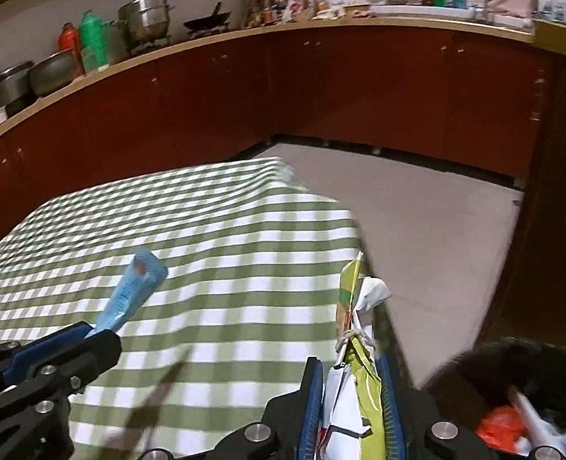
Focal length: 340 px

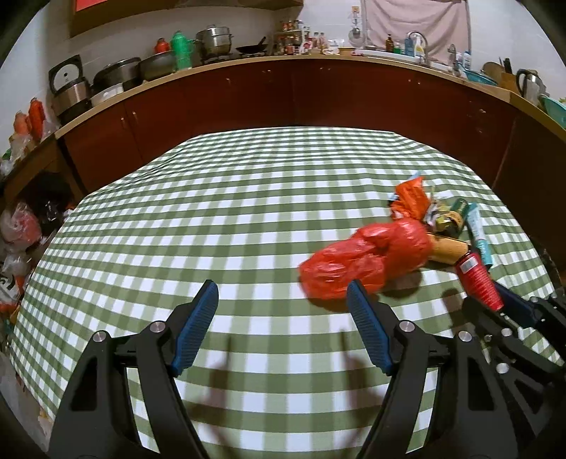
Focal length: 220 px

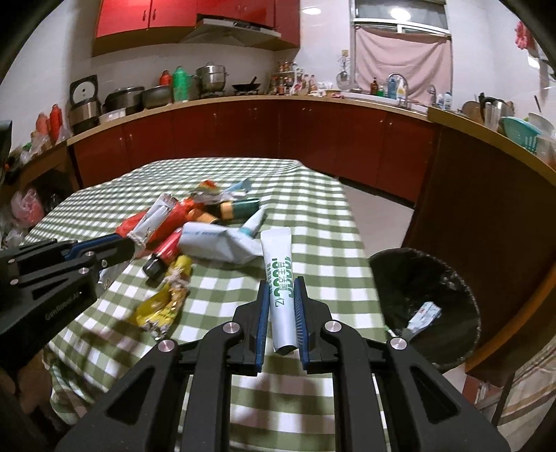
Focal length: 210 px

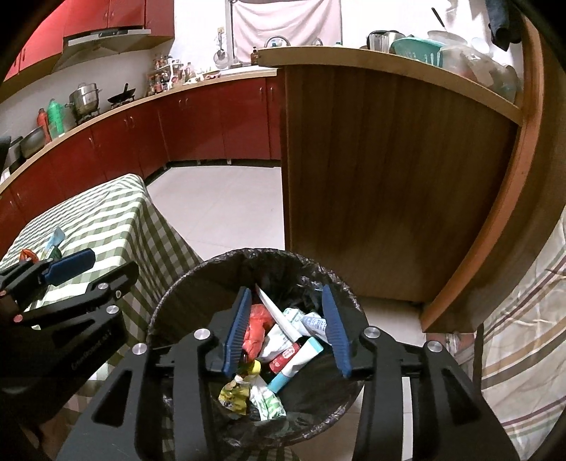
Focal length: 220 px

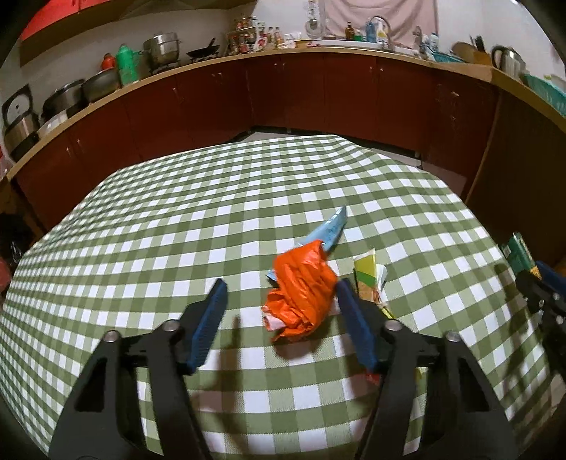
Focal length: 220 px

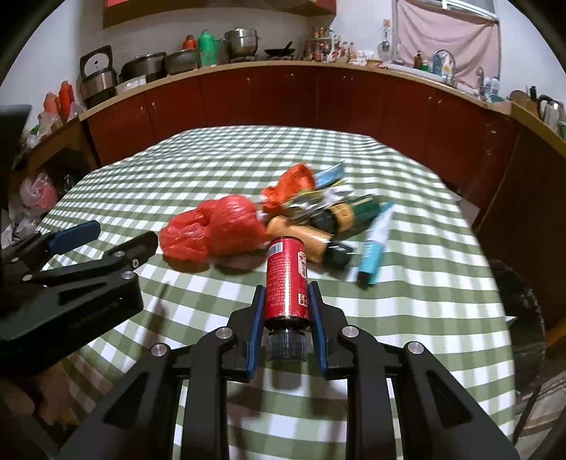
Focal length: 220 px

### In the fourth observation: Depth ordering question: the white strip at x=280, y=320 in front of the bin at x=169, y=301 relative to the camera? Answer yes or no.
No

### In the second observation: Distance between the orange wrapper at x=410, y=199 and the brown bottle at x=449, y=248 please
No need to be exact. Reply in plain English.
Looks like 62 millimetres.

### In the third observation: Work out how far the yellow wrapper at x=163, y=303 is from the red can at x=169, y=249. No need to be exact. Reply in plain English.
They're about 65 millimetres apart.

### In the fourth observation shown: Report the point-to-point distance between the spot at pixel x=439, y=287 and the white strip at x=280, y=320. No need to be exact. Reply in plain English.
approx 640 millimetres

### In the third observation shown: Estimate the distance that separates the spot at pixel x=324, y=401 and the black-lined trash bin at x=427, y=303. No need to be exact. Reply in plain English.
I'd say 328 millimetres.

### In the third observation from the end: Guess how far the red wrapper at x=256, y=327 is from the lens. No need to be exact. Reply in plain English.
Maybe 257 millimetres.

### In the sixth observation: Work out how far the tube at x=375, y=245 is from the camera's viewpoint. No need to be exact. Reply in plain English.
Roughly 160 millimetres.

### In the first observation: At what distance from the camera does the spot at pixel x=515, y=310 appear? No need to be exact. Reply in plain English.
Roughly 499 millimetres.

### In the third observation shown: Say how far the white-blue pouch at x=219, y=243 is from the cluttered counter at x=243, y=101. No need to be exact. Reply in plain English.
Roughly 1732 millimetres.

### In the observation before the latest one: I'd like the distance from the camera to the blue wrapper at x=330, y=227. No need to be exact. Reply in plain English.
167 millimetres, roughly.

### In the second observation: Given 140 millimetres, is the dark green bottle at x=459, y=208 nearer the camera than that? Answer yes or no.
No

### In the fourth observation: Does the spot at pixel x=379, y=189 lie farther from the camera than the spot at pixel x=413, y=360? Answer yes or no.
Yes

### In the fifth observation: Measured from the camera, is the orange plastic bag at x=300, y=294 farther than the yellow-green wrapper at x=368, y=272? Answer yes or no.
No

